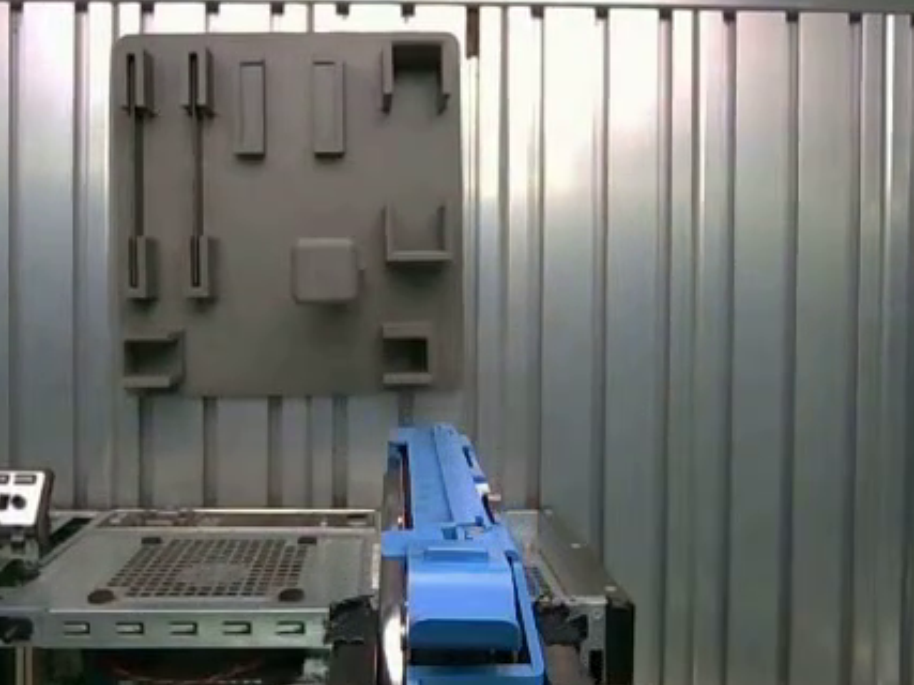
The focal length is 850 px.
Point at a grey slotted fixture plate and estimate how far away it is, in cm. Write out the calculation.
Pixel: (292, 185)
Edge pixels: (285, 35), (290, 394)
Span in the image = √((290 - 285)² + (394 - 35)²) = 359 px
Real span ≈ 21.6 cm
Depth = focal length · real span / span in the image = 850 · 21.6 / 359 = 51.1 cm
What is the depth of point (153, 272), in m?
0.50
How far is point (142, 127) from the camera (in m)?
0.51
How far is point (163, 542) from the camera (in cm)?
44.2
